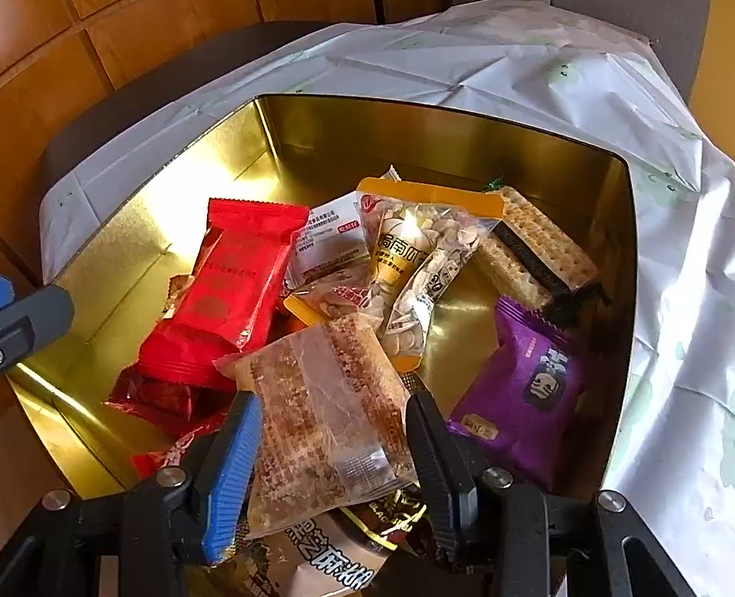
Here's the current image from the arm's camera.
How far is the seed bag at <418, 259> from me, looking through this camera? About 18.0 cm
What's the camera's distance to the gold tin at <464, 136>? About 23.6 cm
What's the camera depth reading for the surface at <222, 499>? About 7.3 cm
